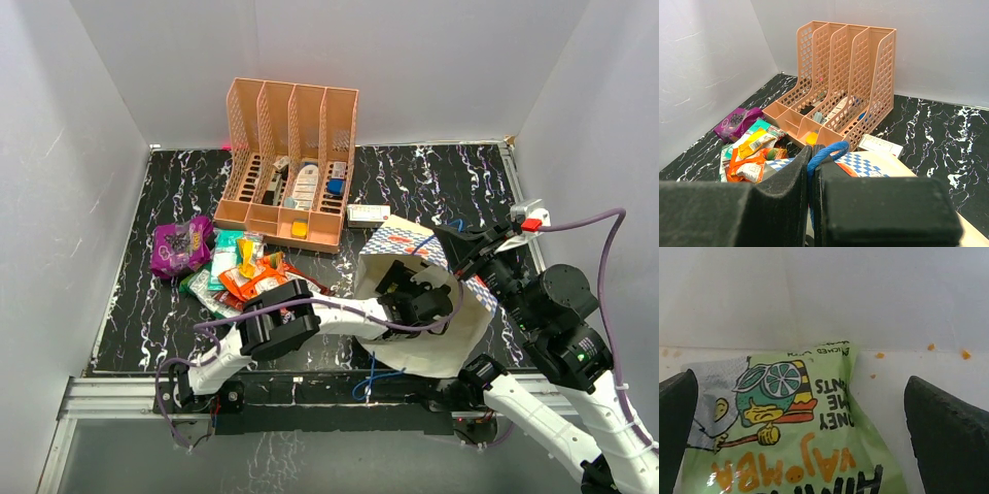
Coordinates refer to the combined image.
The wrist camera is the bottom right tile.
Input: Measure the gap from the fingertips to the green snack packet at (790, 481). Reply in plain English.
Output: Right now, the green snack packet at (790, 481) is 3.9 centimeters from the gripper tips.
